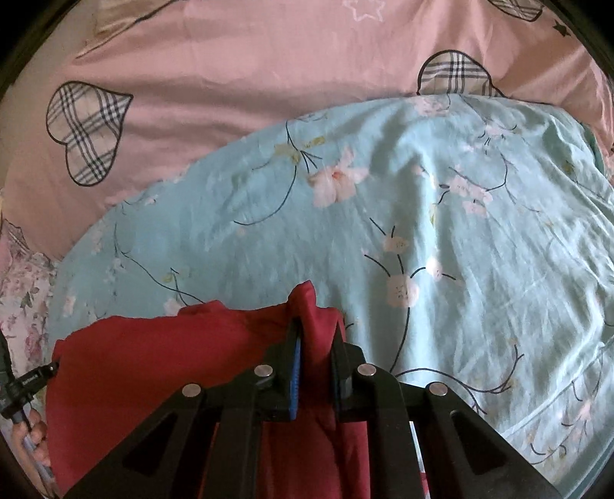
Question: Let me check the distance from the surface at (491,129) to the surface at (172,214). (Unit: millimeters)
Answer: 435 mm

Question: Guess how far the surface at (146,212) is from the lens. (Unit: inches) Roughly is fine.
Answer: 11 in

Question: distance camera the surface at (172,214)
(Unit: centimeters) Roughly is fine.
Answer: 28 cm

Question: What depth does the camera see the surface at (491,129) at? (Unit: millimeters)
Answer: 194 mm

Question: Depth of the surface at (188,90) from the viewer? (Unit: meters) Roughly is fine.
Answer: 0.21 m

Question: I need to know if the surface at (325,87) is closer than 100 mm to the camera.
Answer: nope

